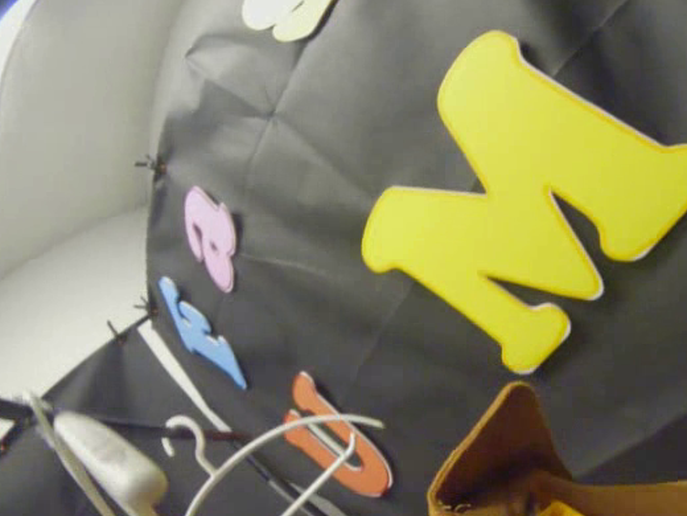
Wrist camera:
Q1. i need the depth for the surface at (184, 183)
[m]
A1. 0.947

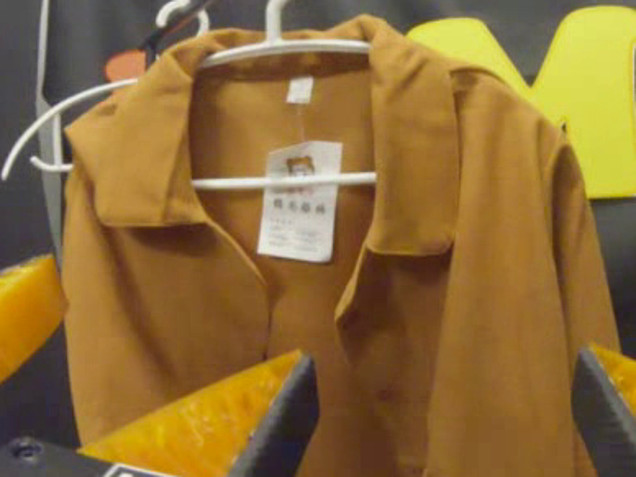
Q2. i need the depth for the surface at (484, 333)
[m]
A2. 0.301

